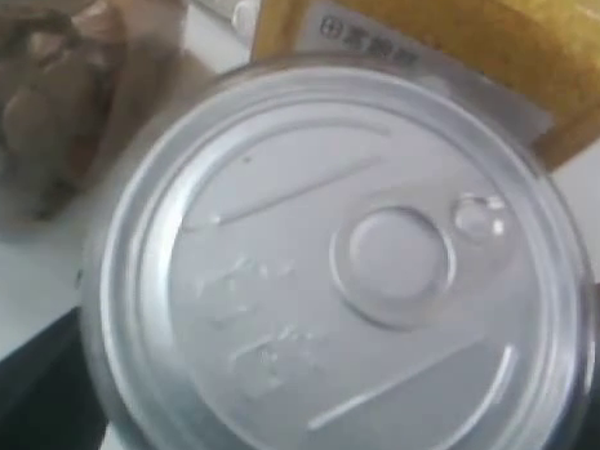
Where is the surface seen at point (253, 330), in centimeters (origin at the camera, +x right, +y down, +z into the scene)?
(-0.6, 1.4, 8.7)

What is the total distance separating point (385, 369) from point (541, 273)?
26mm

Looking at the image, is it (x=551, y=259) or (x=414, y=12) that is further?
(x=414, y=12)

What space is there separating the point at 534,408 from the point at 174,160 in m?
0.059

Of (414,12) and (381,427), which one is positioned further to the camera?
(414,12)

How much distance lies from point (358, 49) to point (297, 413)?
0.277 ft

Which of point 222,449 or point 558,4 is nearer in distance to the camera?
point 222,449

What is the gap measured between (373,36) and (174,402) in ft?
0.281

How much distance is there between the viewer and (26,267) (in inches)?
7.94

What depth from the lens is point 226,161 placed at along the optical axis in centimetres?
9.1

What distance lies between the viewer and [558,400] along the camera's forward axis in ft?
0.281

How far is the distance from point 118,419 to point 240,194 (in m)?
0.033

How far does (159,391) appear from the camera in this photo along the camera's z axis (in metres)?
0.084

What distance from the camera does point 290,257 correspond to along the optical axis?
0.293 feet

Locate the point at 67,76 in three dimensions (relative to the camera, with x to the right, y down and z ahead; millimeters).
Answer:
(-59, -38, 163)

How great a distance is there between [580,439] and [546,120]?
6.7cm

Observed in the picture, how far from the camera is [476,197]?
0.092 m

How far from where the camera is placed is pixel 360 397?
0.085m

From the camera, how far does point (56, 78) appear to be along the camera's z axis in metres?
0.161

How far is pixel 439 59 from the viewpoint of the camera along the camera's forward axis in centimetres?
13.1

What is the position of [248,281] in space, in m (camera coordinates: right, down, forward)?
(-0.007, 0.008, 0.088)
